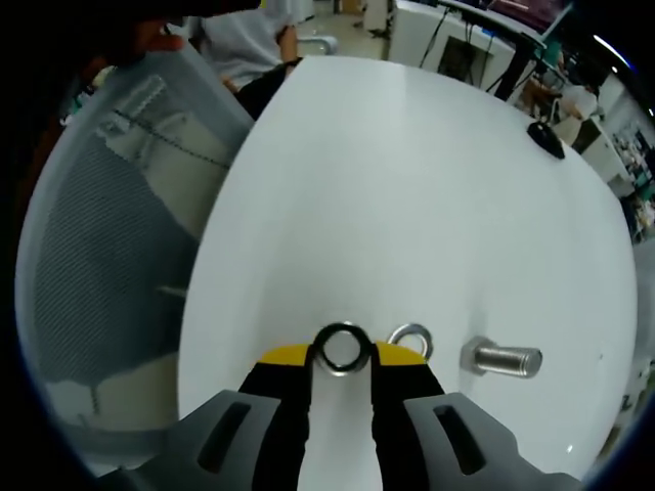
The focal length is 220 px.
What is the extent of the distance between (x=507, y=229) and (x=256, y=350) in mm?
244

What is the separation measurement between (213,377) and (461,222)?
241mm

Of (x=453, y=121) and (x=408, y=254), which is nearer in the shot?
(x=408, y=254)

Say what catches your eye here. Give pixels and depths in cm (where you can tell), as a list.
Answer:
- gripped steel ring washer (340, 328)
- grey mesh chair (102, 255)
- loose steel ring washer (411, 328)
- short silver bolt (503, 359): 8.8 cm

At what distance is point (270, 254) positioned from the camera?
0.521 ft

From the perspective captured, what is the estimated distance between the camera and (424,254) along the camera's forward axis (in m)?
0.156

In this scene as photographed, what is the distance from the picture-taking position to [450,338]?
13.5 centimetres

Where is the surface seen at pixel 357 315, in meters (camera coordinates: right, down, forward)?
(0.016, 0.045, 0.144)

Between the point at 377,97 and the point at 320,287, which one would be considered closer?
the point at 320,287

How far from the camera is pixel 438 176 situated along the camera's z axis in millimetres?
179

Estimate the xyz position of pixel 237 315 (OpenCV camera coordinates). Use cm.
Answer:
(-7.1, 4.9, 14.4)

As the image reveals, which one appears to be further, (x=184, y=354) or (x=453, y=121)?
(x=453, y=121)

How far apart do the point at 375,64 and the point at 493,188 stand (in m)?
0.274

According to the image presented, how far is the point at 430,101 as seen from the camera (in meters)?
0.221

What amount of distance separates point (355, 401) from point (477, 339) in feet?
0.343

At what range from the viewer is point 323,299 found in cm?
14.8

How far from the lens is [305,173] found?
18.1 cm

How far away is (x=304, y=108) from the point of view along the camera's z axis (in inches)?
8.38
